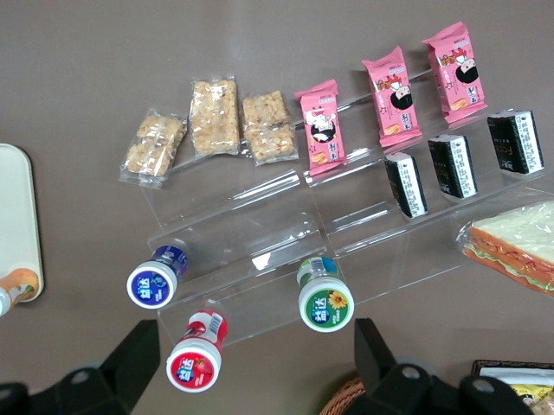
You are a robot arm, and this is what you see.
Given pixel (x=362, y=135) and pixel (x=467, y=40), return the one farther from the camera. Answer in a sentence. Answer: Pixel (x=362, y=135) is further away.
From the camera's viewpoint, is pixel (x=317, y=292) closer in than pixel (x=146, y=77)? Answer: Yes
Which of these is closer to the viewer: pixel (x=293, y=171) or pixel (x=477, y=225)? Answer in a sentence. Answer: Pretty sure it's pixel (x=477, y=225).
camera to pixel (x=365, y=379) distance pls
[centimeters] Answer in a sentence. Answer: That's 12.0 cm.
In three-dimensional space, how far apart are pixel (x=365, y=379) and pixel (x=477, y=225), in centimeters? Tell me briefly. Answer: roughly 32.7 cm
